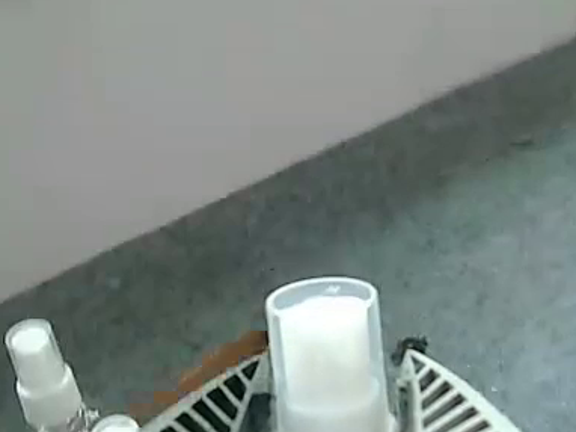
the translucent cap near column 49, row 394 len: 1.8 inches.
